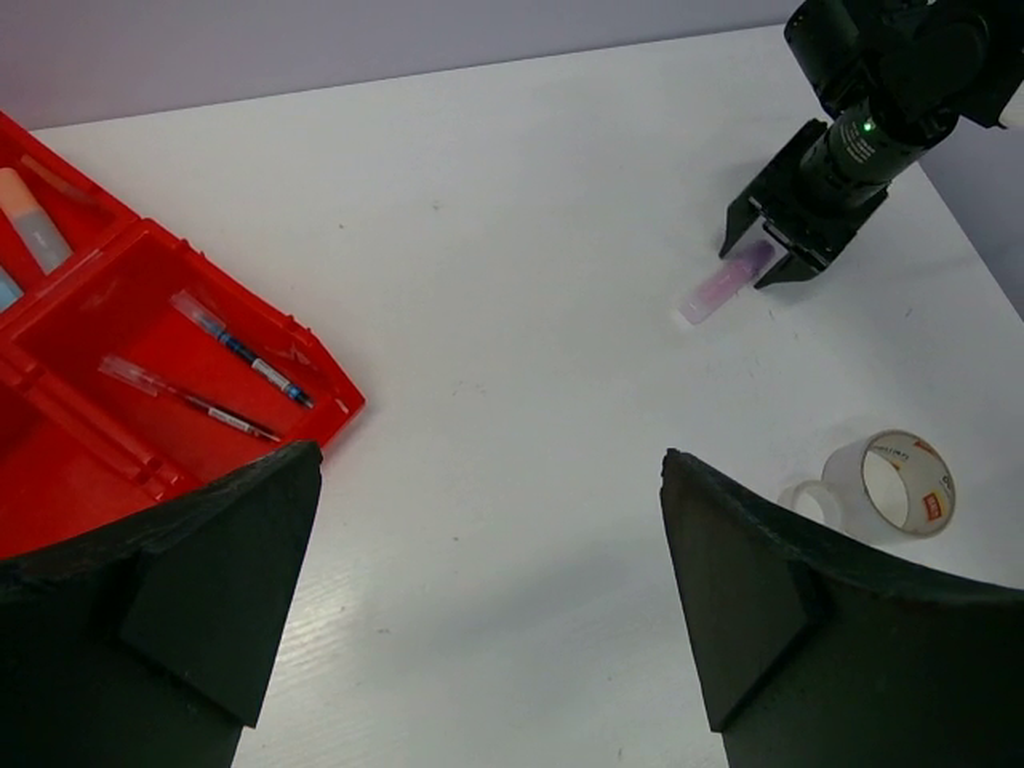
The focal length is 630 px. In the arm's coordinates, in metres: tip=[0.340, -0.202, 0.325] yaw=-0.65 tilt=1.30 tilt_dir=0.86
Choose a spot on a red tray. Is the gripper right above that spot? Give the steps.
Red tray: pixel (93, 448)
Going straight down, the gripper lands at: (414, 591)
Gap right in the image ~ -0.188 m
Gap up in the image ~ 0.063 m
Image right, in the arm's axes = (cos(yaw), sin(yaw)) = (cos(-0.65), sin(-0.65)) = (0.796, -0.605)
Image up, in the arm's axes = (-sin(yaw), cos(yaw)) = (0.605, 0.796)
Move = gap right * image right + gap up * image up = -0.188 * (0.796, -0.605) + 0.063 * (0.605, 0.796) = (-0.112, 0.164) m
Goal = tip + move = (0.340, -0.202) + (-0.112, 0.164) = (0.228, -0.038) m
Distance to move = sqrt((-0.112)**2 + 0.164**2) = 0.199 m
Lined up (within 0.02 m)? 0.199 >= 0.02, so no
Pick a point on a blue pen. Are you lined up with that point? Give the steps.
Blue pen: pixel (186, 304)
Going straight down, the gripper lands at: (414, 591)
Gap right in the image ~ -0.179 m
Gap up in the image ~ 0.191 m
Image right, in the arm's axes = (cos(yaw), sin(yaw)) = (cos(-0.65), sin(-0.65)) = (0.796, -0.605)
Image up, in the arm's axes = (-sin(yaw), cos(yaw)) = (0.605, 0.796)
Move = gap right * image right + gap up * image up = -0.179 * (0.796, -0.605) + 0.191 * (0.605, 0.796) = (-0.027, 0.260) m
Goal = tip + move = (0.340, -0.202) + (-0.027, 0.260) = (0.313, 0.058) m
Distance to move = sqrt((-0.027)**2 + 0.260**2) = 0.261 m
Lined up (within 0.02 m)? 0.261 >= 0.02, so no
